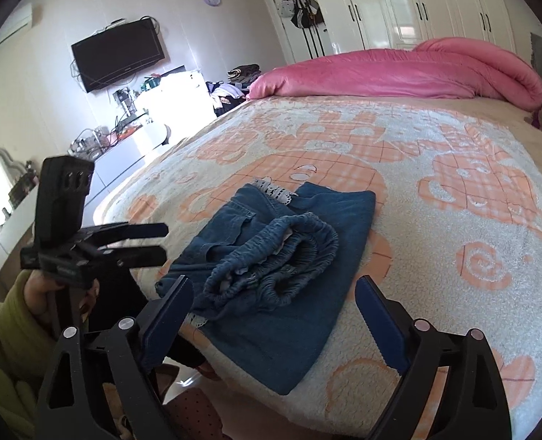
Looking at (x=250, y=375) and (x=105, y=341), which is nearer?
(x=105, y=341)

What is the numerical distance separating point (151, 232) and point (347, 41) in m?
2.864

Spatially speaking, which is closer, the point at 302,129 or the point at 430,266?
the point at 430,266

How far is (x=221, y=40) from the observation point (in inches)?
75.37

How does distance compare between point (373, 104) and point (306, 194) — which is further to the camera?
point (373, 104)

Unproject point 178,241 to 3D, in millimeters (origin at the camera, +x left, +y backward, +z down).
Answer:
(146, -329, 35)

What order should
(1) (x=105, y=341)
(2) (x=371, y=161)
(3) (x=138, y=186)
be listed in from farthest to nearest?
1. (3) (x=138, y=186)
2. (2) (x=371, y=161)
3. (1) (x=105, y=341)

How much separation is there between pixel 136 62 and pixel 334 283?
206.1 cm

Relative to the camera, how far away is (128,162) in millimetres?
1241

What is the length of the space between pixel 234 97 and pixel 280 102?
47.61 inches

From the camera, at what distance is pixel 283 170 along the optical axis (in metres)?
0.401

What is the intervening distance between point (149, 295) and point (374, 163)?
1.396 feet

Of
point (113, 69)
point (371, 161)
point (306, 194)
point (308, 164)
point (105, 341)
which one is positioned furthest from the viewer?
point (113, 69)

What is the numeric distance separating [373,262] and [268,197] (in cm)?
14.3

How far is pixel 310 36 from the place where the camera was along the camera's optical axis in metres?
2.448

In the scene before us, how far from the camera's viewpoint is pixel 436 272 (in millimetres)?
165

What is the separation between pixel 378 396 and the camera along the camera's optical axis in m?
0.115

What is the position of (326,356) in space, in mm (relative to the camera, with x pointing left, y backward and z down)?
(-46, -154, 113)

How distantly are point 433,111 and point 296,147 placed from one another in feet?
1.432

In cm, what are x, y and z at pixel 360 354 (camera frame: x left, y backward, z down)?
(-7.2, -14.4, 10.9)

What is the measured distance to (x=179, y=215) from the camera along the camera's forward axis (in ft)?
1.267

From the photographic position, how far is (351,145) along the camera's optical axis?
40.4 centimetres

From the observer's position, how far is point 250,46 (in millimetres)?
2291
